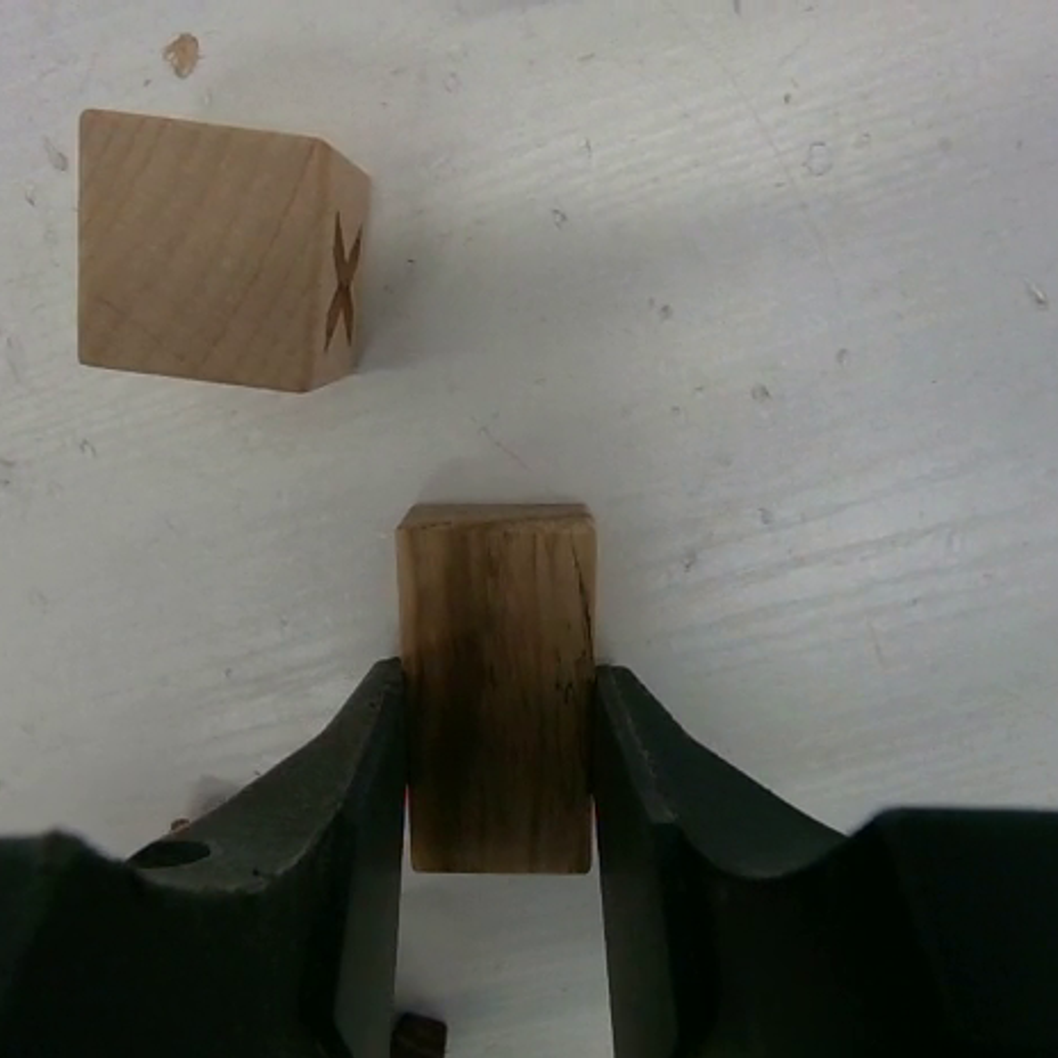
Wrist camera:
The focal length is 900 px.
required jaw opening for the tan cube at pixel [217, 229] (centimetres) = 3.4
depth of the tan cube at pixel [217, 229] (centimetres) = 10.6
